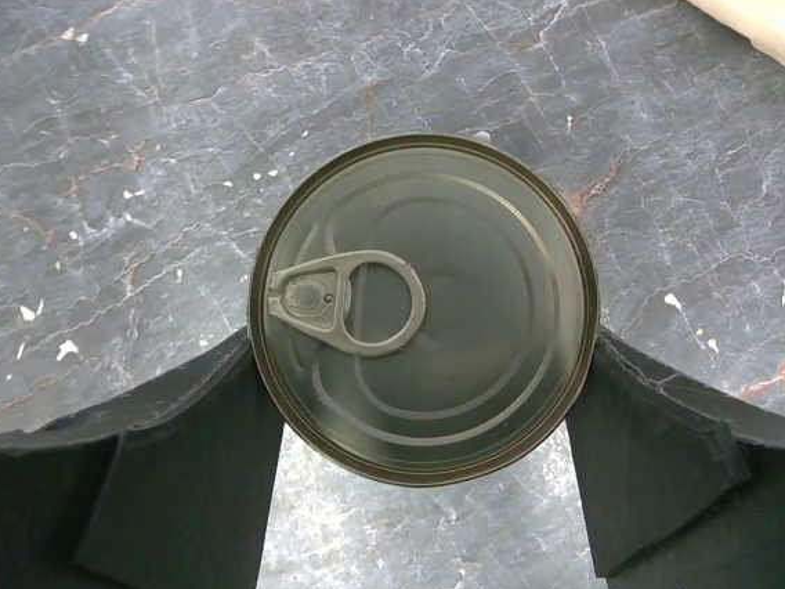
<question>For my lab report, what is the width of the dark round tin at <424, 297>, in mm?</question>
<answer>75 mm</answer>
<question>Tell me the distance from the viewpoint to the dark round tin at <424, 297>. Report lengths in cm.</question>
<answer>11.7 cm</answer>
